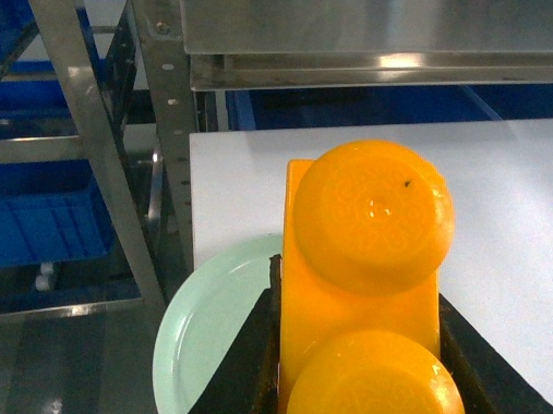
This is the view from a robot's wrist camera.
The z-distance from the camera to the orange-yellow two-stud block at (369, 265) is 2.6 in.
The distance from the camera to the pale green plate at (211, 341) is 12.3 in.
Relative to the camera, the point at (237, 316) sits at a depth of 12.8 in.
The point at (199, 150) sits 17.1 in from the camera.
